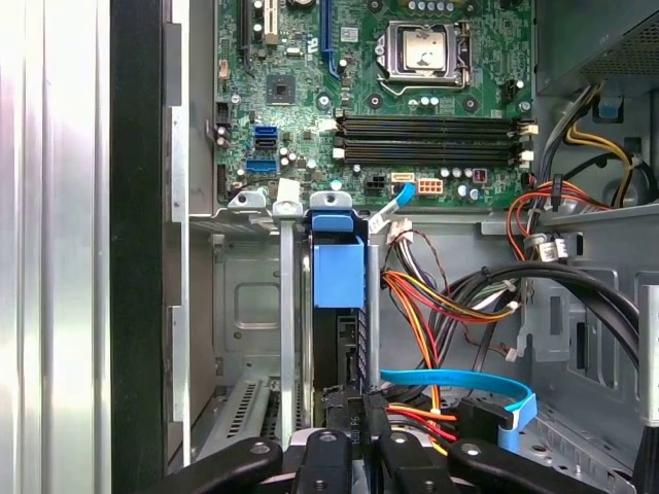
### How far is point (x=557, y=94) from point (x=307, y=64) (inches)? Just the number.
8.1

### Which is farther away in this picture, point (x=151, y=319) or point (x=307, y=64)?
point (x=307, y=64)

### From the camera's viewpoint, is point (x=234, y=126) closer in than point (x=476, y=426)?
nope

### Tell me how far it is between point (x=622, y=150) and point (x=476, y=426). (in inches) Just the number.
9.5

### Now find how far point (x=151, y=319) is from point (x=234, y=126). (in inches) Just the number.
7.8

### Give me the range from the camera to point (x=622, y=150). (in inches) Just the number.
10.7

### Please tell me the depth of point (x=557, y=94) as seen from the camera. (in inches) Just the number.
13.0

